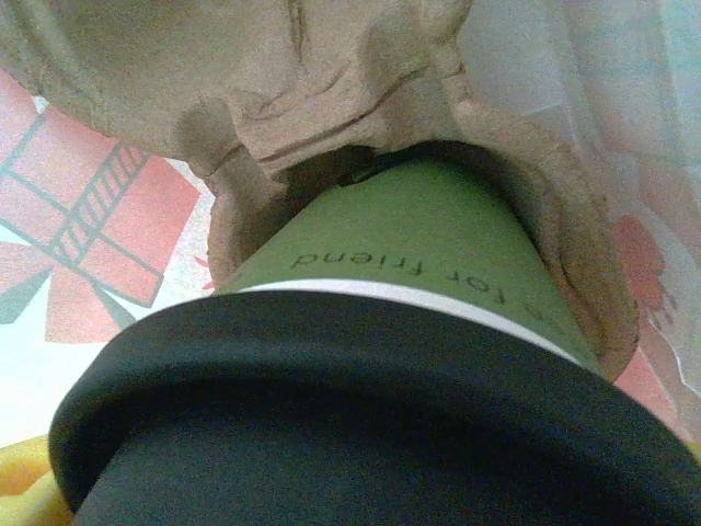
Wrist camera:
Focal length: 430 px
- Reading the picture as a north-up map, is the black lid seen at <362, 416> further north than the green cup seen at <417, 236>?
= no
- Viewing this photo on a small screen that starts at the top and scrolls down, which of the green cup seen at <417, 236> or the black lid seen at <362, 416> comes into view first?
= the green cup
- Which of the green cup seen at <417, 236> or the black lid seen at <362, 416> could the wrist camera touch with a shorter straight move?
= the black lid
